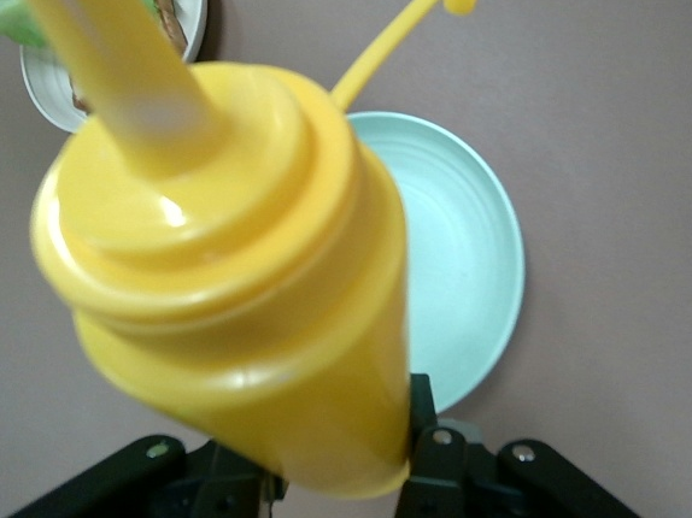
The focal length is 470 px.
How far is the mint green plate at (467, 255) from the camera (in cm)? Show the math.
Physical size ≈ 15.8 cm
Edge pixels: (421, 119), (484, 376)
Size in the image = √((484 - 421)² + (376 - 119)²) = 265 px
Depth = focal length × physical size / size in the image = 470 × 15.8 / 265 = 28.0 cm
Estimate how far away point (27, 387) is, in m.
0.41
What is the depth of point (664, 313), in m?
0.26
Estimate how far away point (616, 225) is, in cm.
27.5
